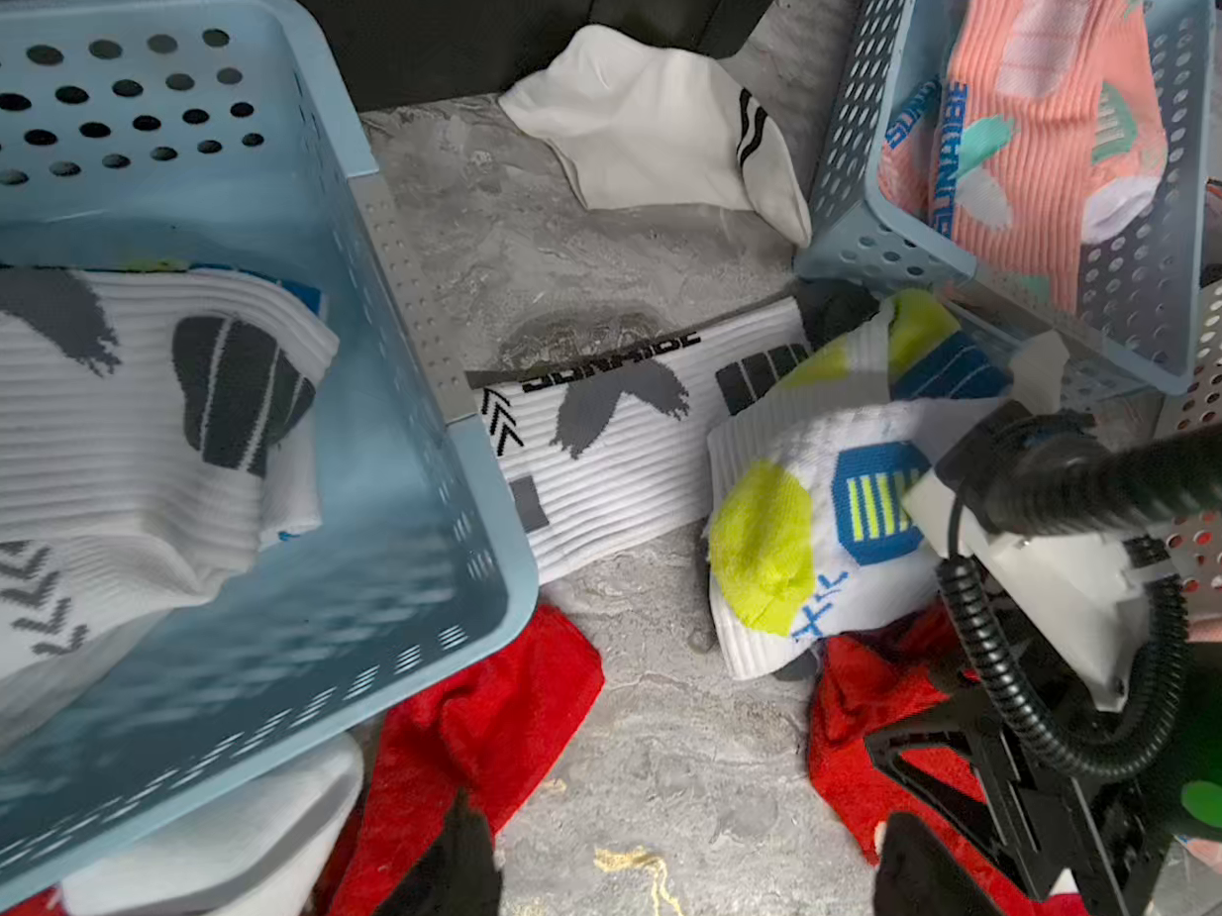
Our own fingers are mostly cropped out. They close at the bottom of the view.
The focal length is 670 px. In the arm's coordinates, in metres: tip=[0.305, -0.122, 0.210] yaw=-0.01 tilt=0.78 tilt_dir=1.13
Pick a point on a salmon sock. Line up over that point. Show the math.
Salmon sock: pixel (1037, 56)
Spot straight below the gripper: (513, 721)
Error right in the image ≈ 0.257 m
Error up in the image ≈ 0.323 m
Image right, in the arm's axes = (cos(yaw), sin(yaw)) = (cos(-0.01), sin(-0.01)) = (1.000, -0.010)
Image up, in the arm's axes = (-sin(yaw), cos(yaw)) = (0.010, 1.000)
Move = error right × image right + error up × image up = 0.257 × (1.000, -0.010) + 0.323 × (0.010, 1.000) = (0.260, 0.320) m
Target = tip + move = (0.305, -0.122) + (0.260, 0.320) = (0.565, 0.198) m
Distance to move = √(0.260² + 0.320²) = 0.412 m
Lined up to begin with (within 0.02 m)? 0.412 ≥ 0.02, so no
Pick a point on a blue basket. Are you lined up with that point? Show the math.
Blue basket: pixel (383, 601)
Spot straight below the gripper: (513, 721)
Error right in the image ≈ -0.050 m
Error up in the image ≈ 0.043 m
Image right, in the arm's axes = (cos(yaw), sin(yaw)) = (cos(-0.01), sin(-0.01)) = (1.000, -0.010)
Image up, in the arm's axes = (-sin(yaw), cos(yaw)) = (0.010, 1.000)
Move = error right × image right + error up × image up = -0.050 × (1.000, -0.010) + 0.043 × (0.010, 1.000) = (-0.050, 0.043) m
Target = tip + move = (0.305, -0.122) + (-0.050, 0.043) = (0.255, -0.079) m
Distance to move = √((-0.050)² + 0.043²) = 0.066 m
Lined up (within 0.02 m)? 0.066 ≥ 0.02, so no
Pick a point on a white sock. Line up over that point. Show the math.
White sock: pixel (655, 131)
Spot straight below the gripper: (513, 721)
Error right in the image ≈ 0.057 m
Error up in the image ≈ 0.268 m
Image right, in the arm's axes = (cos(yaw), sin(yaw)) = (cos(-0.01), sin(-0.01)) = (1.000, -0.010)
Image up, in the arm's axes = (-sin(yaw), cos(yaw)) = (0.010, 1.000)
Move = error right × image right + error up × image up = 0.057 × (1.000, -0.010) + 0.268 × (0.010, 1.000) = (0.060, 0.267) m
Target = tip + move = (0.305, -0.122) + (0.060, 0.267) = (0.365, 0.145) m
Distance to move = √(0.060² + 0.267²) = 0.274 m
Lined up to begin with (within 0.02 m)? 0.274 ≥ 0.02, so no
